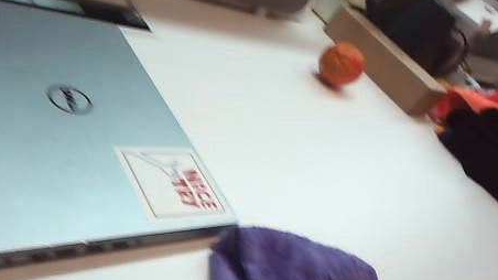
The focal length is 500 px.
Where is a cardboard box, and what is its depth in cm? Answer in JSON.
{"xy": [400, 77], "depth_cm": 101.2}
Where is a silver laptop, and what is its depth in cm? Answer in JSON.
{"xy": [69, 160], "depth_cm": 41.3}
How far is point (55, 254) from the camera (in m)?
0.354
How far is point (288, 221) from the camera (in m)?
0.529
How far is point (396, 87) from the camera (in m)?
1.017
